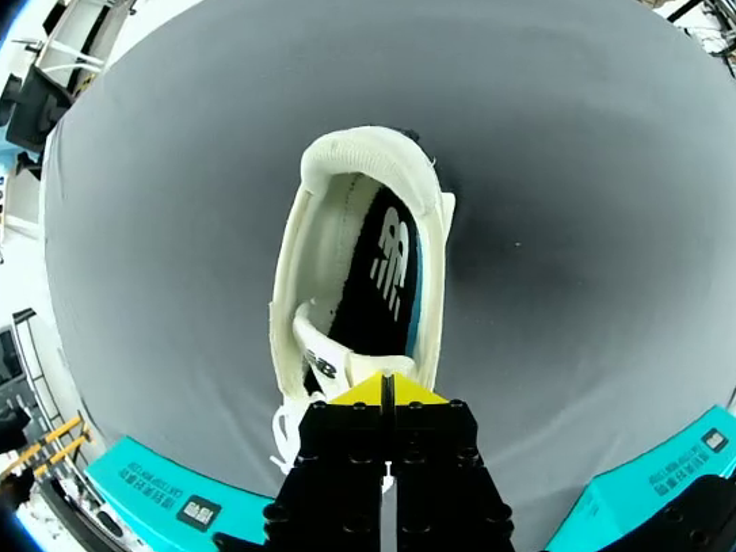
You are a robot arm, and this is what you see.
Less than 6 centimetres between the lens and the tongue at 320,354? No.
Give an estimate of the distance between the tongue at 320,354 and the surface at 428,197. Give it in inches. 3.1 inches.
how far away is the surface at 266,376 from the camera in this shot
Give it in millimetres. 239 millimetres.
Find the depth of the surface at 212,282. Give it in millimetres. 232 millimetres.
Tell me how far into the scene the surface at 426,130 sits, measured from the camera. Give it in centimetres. 18.7 centimetres.
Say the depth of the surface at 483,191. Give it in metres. 0.188 metres.
